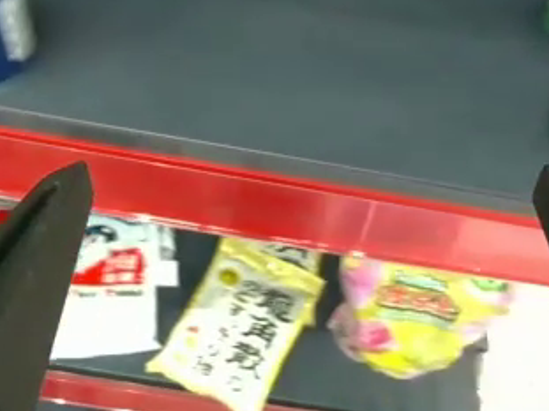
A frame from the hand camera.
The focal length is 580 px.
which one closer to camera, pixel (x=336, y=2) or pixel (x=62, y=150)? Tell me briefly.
Looks like pixel (x=62, y=150).
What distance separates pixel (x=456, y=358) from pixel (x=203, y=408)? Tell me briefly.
Just about 30.7 cm.
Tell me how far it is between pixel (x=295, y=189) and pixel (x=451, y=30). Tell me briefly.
Approximately 17.8 cm.
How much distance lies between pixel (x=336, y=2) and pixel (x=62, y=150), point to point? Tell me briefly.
Around 20.8 cm.
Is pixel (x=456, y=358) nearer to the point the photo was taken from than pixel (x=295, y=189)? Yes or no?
no
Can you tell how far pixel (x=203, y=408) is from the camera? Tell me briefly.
About 64.6 cm.
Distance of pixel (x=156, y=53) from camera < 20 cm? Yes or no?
no
